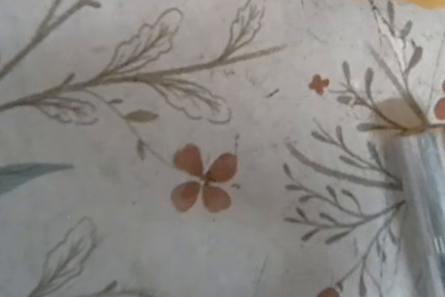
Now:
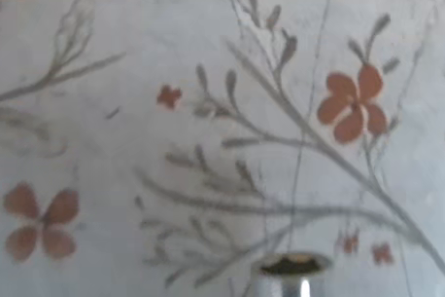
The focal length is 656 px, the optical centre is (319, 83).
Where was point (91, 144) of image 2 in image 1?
[253, 118]
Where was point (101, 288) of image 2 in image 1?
[249, 239]
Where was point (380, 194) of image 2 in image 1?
out of view
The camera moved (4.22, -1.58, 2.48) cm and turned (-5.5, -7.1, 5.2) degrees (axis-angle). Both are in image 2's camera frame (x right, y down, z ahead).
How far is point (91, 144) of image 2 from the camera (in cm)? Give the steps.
Match in image 1: (253, 118)
Lens distortion: small
Corrected for the turn = (253, 118) rotated by (5.5, 7.1, -5.2) degrees = (335, 57)
Disparity in x = 335 − 91 = 244 px
Pixels from centre = 335 − 319 = 16 px
Depth = (focal length × move right − pixels from centre × move ahead) / disparity = (656 × 4.22 − 16 × 2.48) / 244 = (2768.32 − 39.68) / 244 = 2728.64 / 244 = 11.2 cm
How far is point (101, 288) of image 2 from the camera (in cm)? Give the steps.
Match in image 1: (249, 239)
Lens distortion: small, but non-square pixels can throw off triangulation
Depth ≈ 11.4 cm
